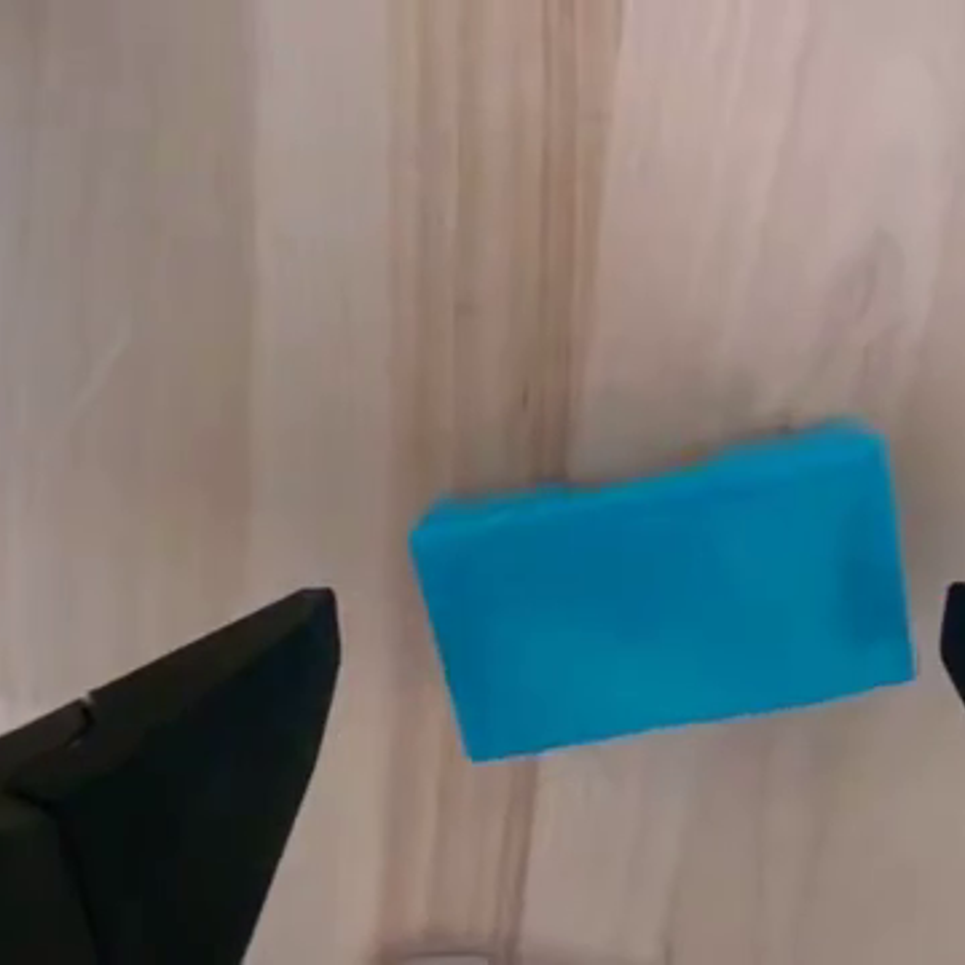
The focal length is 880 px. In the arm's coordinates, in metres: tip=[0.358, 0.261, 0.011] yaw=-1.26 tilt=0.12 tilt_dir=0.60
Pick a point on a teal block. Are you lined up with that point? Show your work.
Teal block: at (660, 591)
Where the gripper would land: (653, 620)
Gap right in the picture ≈ 0.001 m
Gap up in the picture ≈ 0.004 m
Picture right, in the arm's axes = (cos(yaw), sin(yaw)) = (cos(-1.26), sin(-1.26)) = (0.306, -0.952)
Picture up, in the arm's axes = (-sin(yaw), cos(yaw)) = (0.952, 0.306)
Move = gap right · picture right + gap up · picture up = 0.001 · (0.306, -0.952) + 0.004 · (0.952, 0.306) = (0.004, 0.000) m
New position = tip + move = (0.358, 0.261) + (0.004, 0.000) = (0.362, 0.261) m
Length of the move = √(0.004² + 0.000²) = 0.004 m
Lined up (within 0.02 m)? 0.004 < 0.02, so yes
